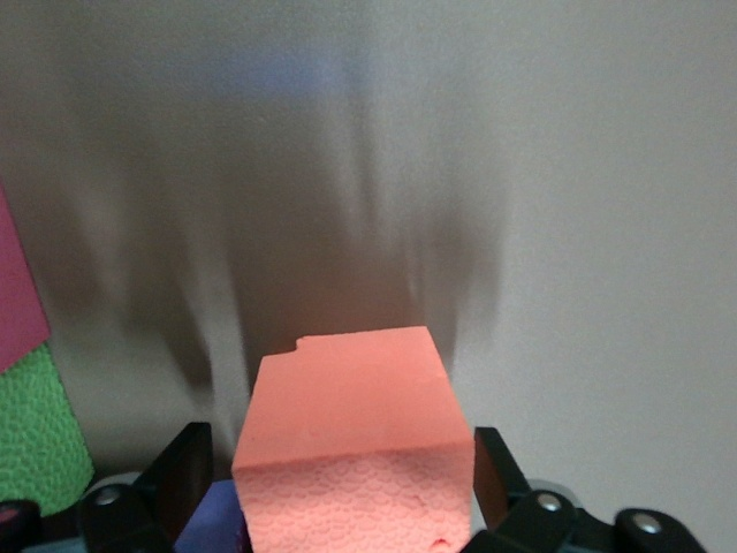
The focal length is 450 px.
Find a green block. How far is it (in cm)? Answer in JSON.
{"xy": [44, 455], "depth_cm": 14.7}
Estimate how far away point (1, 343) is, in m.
0.130
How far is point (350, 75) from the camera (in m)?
0.134
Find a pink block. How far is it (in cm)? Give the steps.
Position in the image: (354, 461)
Opposite edges: (240, 440), (472, 440)
Apparent size = 472 − 240 = 232 px
True size ≈ 5.9 cm
Depth = focal length × true size ÷ apparent size = 450 × 5.9 ÷ 232 = 11.4 cm
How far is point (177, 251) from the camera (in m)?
0.147
